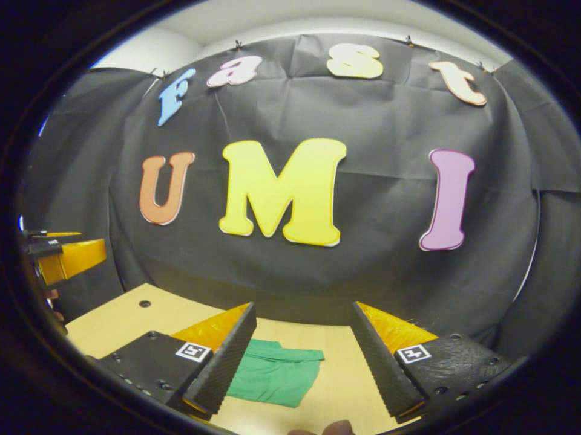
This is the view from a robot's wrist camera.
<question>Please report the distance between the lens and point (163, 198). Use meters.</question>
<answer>Approximately 0.584 meters</answer>
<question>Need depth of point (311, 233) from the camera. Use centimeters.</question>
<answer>Approximately 47.7 centimeters</answer>
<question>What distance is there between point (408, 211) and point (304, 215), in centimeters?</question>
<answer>Approximately 26.6 centimeters</answer>
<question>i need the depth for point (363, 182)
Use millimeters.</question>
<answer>Approximately 444 millimeters</answer>
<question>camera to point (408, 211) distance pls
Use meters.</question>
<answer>Approximately 0.416 meters</answer>
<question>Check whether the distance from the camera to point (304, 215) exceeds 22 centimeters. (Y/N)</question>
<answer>Y</answer>
